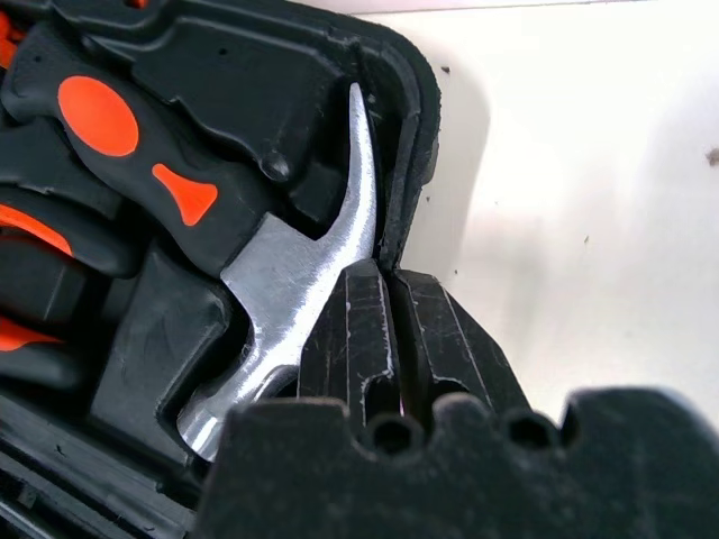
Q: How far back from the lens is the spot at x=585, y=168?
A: about 13 centimeters
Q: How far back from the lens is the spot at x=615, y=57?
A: about 13 centimeters
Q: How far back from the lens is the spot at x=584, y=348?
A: about 12 centimeters
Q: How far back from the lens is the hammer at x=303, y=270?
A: about 12 centimeters
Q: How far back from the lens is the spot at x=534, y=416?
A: about 6 centimeters
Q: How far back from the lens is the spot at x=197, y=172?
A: about 13 centimeters
